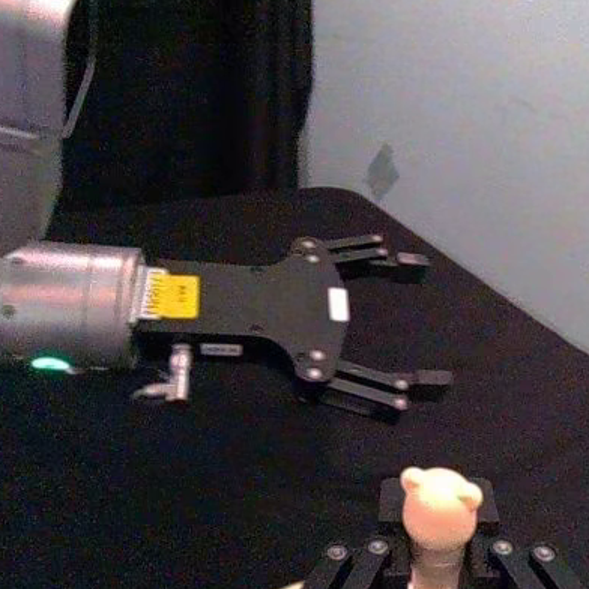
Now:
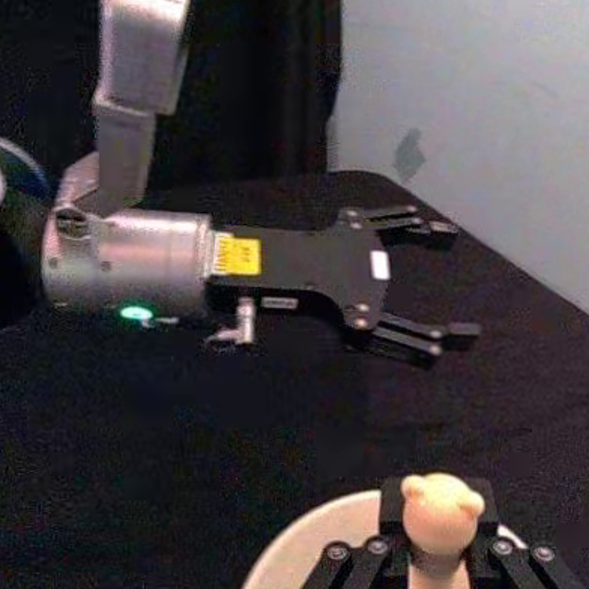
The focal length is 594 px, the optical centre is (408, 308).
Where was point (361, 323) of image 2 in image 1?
[314, 374]
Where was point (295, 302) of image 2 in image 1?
[239, 349]
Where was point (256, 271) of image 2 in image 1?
[193, 313]
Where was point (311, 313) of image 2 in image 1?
[259, 360]
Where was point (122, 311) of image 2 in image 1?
[32, 363]
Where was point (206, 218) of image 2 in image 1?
[134, 252]
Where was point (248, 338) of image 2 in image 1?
[182, 394]
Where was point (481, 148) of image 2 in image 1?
[457, 164]
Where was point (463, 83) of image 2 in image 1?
[438, 96]
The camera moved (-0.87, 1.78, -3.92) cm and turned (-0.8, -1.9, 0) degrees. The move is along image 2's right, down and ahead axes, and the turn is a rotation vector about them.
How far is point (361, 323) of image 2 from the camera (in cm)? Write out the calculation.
Same point in image 1: (314, 374)
Lens distortion: small
Without the rotation = (314, 374) rotated by (0.8, 1.9, 0) degrees = (334, 365)
Disparity in y = 365 - 323 = 42 px
Pixels from centre = 365 - 308 = 57 px
Depth = (focal length * move down - pixels from centre * move ahead) / disparity = (594 * 1.78 - 57 * (-3.92)) / 42 = (1057.32 - (-223.44)) / 42 = 1280.76 / 42 = 30.5 cm
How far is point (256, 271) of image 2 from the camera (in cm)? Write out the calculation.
Same point in image 1: (193, 313)
Lens distortion: small
Without the rotation = (193, 313) rotated by (0.8, 1.9, 0) degrees = (215, 305)
Disparity in x = 215 - 256 = -41 px
Pixels from centre = 215 - 408 = -193 px
Depth = (focal length * move right - pixels from centre * move ahead) / disparity = (594 * (-0.87) - (-193) * (-3.92)) / (-41) = (-516.78 - 756.56) / (-41) = -1273.34 / (-41) = 31.1 cm
